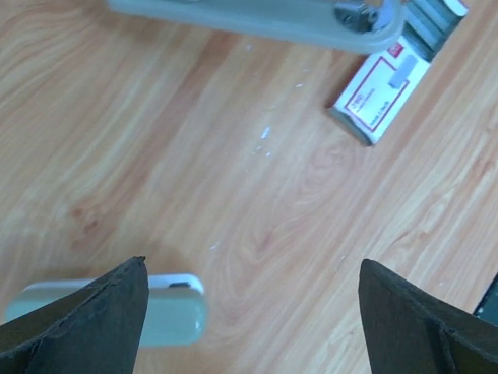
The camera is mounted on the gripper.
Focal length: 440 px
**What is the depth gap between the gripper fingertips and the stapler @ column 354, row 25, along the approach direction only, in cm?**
11.7

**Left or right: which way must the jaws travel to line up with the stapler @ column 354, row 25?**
right

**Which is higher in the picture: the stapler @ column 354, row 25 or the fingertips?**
the stapler @ column 354, row 25

